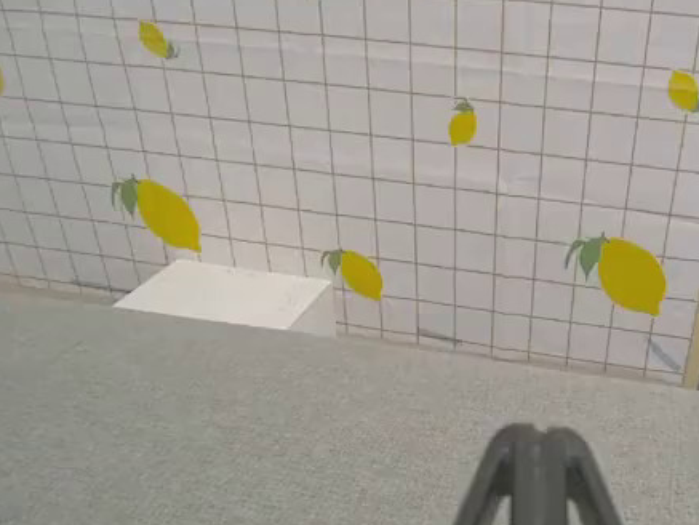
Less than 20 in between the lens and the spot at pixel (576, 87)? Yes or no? no
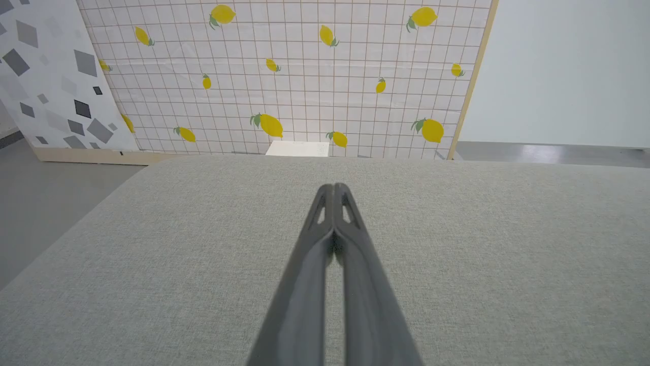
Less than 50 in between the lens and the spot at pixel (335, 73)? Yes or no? yes
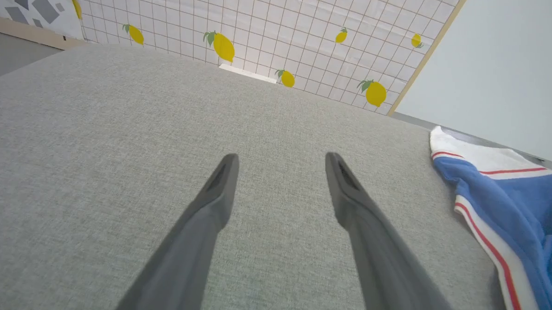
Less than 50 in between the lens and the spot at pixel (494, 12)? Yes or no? yes
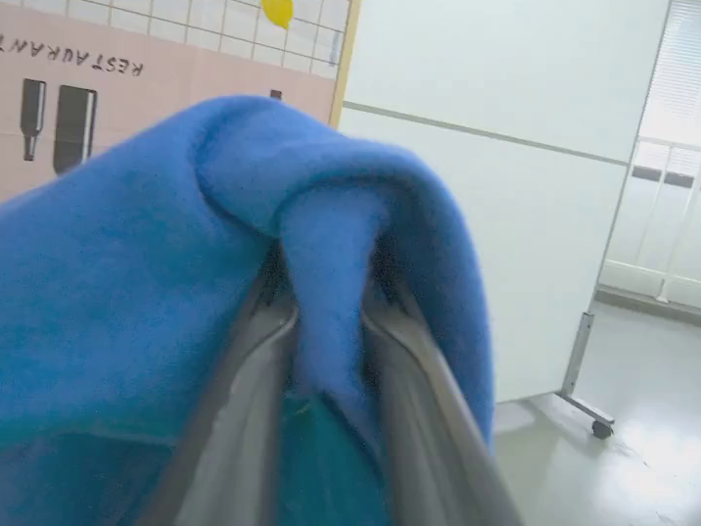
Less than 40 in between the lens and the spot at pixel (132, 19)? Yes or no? yes
